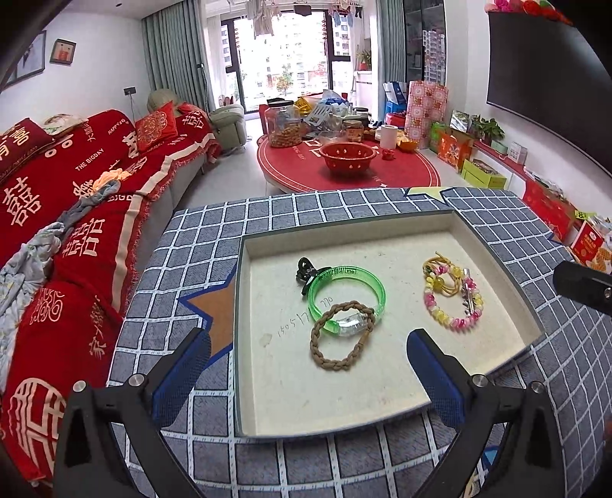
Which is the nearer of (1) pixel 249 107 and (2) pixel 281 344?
(2) pixel 281 344

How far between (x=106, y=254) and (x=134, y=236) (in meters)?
0.179

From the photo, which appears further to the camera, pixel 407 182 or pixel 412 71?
pixel 412 71

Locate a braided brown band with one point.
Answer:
(318, 341)

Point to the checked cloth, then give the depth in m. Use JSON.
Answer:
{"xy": [214, 230], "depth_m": 0.345}

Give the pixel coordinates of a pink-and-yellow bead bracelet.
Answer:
[451, 318]

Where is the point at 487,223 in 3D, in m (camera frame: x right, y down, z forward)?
(0.309, -0.067, 0.318)

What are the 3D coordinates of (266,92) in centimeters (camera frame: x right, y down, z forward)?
(-78.0, -313.5, 351.4)

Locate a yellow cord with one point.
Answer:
(440, 264)

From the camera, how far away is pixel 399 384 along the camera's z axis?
0.551 feet

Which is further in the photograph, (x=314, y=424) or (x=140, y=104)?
(x=140, y=104)

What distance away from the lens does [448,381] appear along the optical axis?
6.7 centimetres

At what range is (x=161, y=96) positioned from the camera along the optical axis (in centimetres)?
159.7

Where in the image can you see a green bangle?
(377, 282)

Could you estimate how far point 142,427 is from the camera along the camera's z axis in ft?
0.136

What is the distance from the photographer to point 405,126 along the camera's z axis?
6.806 feet

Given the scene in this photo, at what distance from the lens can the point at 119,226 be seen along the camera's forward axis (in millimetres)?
696

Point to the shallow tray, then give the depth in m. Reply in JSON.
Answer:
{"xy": [401, 274], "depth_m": 0.251}

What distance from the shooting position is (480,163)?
1.503 m

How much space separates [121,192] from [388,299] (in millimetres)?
1139

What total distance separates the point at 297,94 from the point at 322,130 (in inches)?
140.65

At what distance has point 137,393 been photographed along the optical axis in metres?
0.054

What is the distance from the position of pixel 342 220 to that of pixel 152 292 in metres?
0.261
